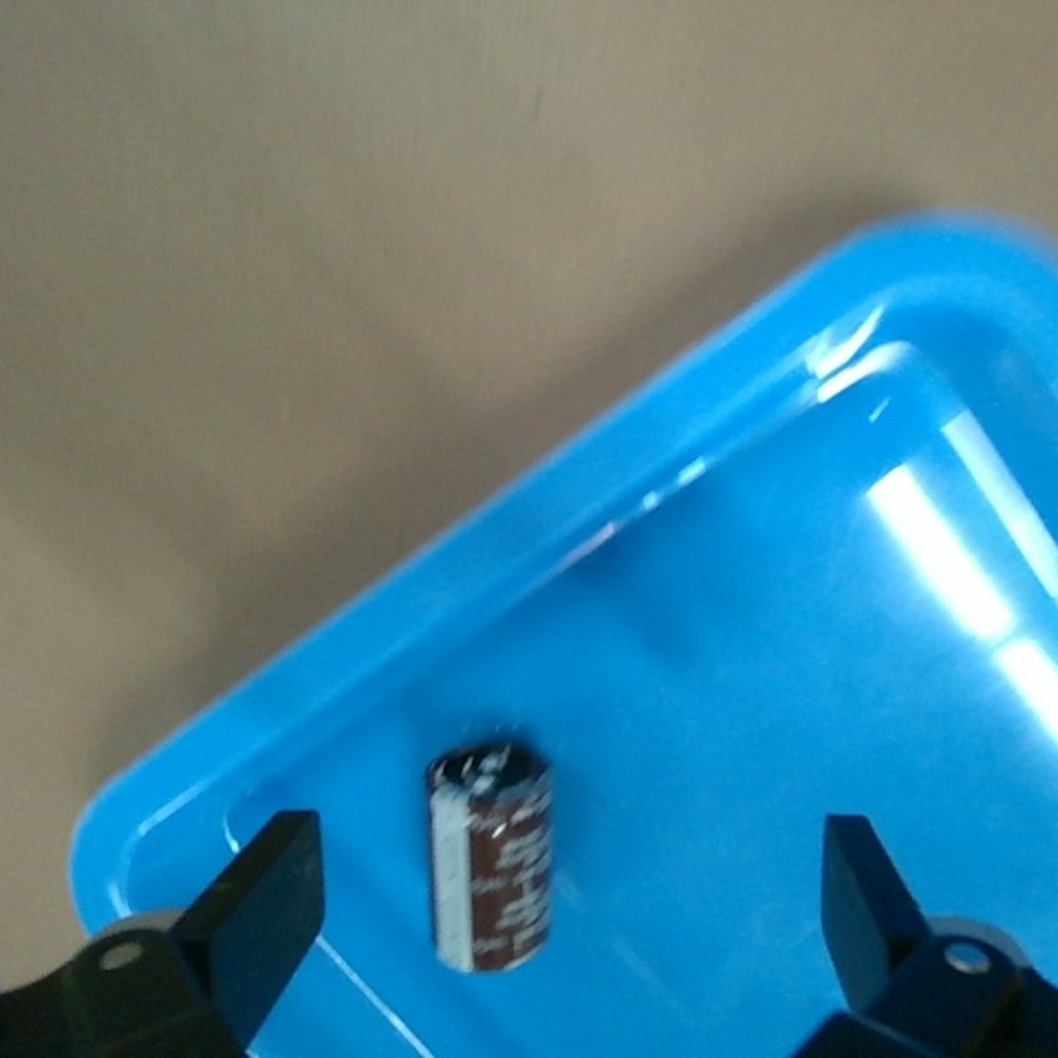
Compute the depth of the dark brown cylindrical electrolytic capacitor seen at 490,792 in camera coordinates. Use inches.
The dark brown cylindrical electrolytic capacitor seen at 490,792 sits about 8.0 inches away.

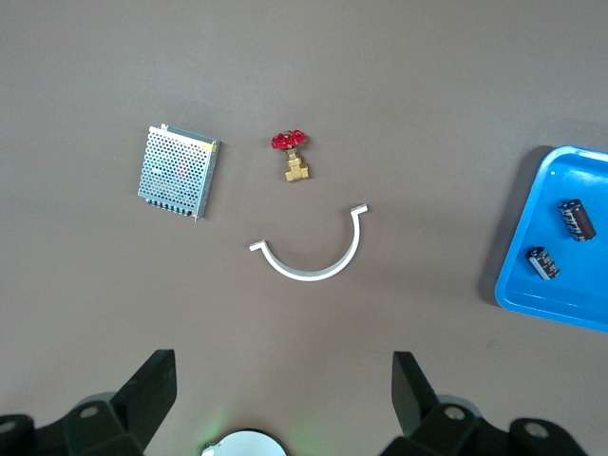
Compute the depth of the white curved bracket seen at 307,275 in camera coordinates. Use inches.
The white curved bracket seen at 307,275 sits about 23.9 inches away.

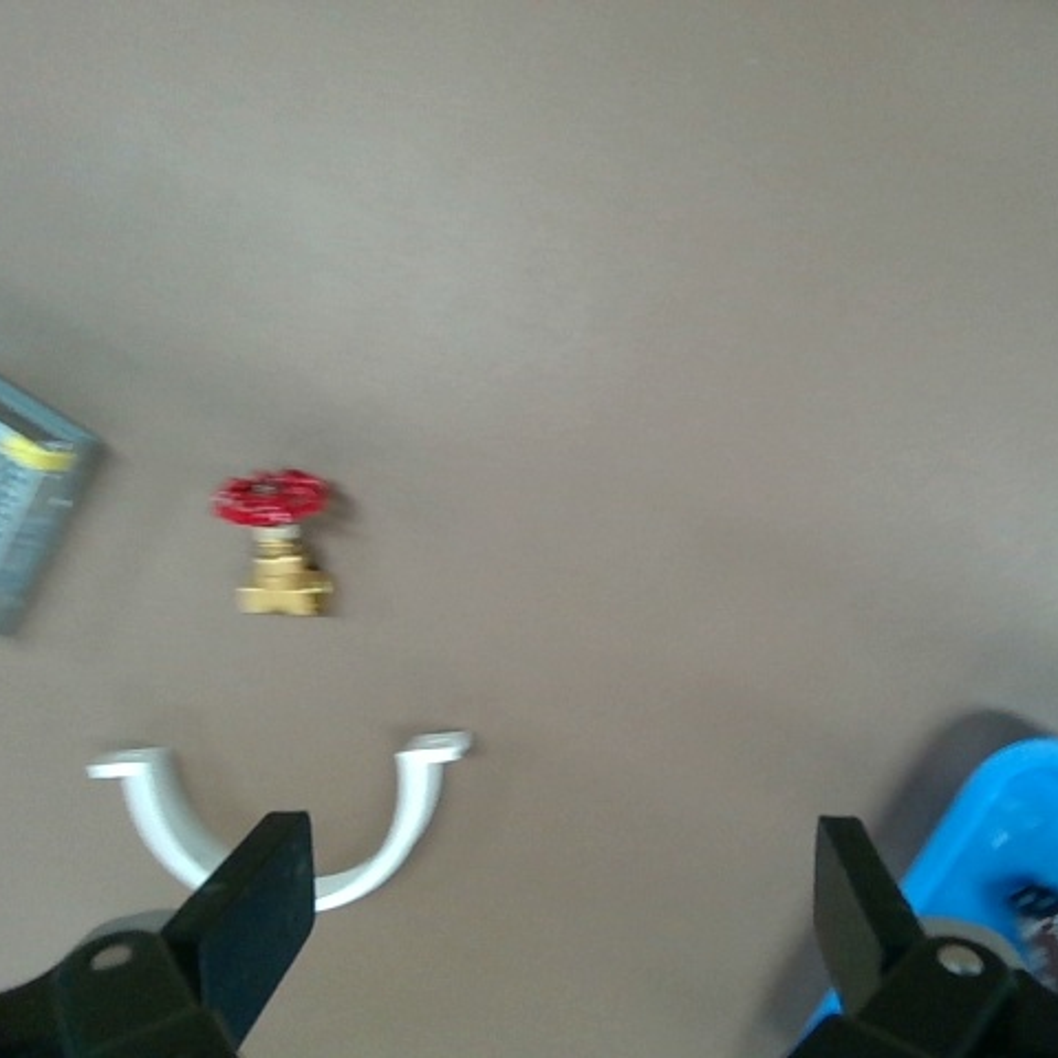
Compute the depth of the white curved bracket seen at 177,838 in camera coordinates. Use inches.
The white curved bracket seen at 177,838 sits about 18.3 inches away.

